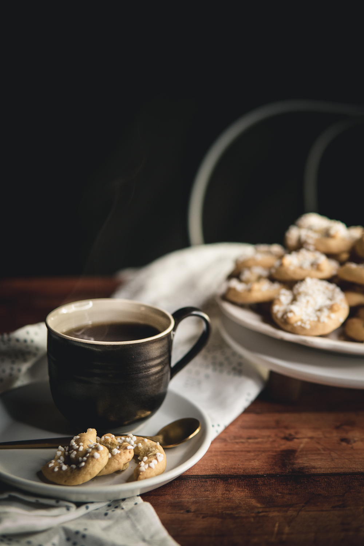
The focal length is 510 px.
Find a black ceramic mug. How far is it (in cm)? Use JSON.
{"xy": [113, 365], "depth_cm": 29.9}
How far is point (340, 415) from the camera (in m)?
0.378
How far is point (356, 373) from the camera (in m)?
0.348
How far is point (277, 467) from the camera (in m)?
0.315
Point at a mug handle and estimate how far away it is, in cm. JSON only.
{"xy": [200, 340], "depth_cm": 35.6}
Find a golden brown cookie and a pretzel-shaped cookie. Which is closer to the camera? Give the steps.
Golden brown cookie: at (310, 308), depth ≈ 37.3 cm
Pretzel-shaped cookie: at (103, 458), depth ≈ 27.4 cm
Depths: 27.4 < 37.3
Answer: pretzel-shaped cookie
